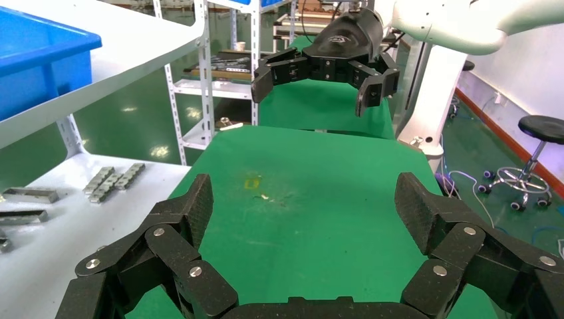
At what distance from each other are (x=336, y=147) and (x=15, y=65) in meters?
0.683

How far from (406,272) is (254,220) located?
28.8cm

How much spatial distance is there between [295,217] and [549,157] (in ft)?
8.893

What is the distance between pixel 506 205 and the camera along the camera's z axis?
2064mm

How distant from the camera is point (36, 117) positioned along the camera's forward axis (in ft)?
1.015

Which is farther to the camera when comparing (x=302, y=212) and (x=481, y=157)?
(x=481, y=157)

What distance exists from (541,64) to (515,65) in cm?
31.0

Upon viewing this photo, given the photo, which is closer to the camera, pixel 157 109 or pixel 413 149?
pixel 413 149

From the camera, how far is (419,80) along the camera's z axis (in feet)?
6.031

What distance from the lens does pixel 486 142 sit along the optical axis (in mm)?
2807

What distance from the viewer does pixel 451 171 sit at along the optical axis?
2.313m

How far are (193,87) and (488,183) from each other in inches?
89.30

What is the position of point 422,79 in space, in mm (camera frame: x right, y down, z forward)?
(875, -524, 1799)

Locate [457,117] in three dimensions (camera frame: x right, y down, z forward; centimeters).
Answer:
(198.4, -51.2, 325.5)

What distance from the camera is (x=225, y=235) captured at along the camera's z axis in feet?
1.752

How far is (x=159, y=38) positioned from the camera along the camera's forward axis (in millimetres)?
586

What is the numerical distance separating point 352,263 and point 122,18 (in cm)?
66.5

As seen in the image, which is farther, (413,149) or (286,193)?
(413,149)

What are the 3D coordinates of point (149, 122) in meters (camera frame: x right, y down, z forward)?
(-1.227, -0.375, 2.667)

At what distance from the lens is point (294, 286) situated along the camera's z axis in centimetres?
45.8

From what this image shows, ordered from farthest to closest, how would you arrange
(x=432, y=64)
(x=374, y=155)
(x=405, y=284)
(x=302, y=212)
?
(x=432, y=64), (x=374, y=155), (x=302, y=212), (x=405, y=284)

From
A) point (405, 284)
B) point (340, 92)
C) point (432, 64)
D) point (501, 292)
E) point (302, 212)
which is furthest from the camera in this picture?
point (432, 64)

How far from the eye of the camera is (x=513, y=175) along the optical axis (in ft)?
7.519
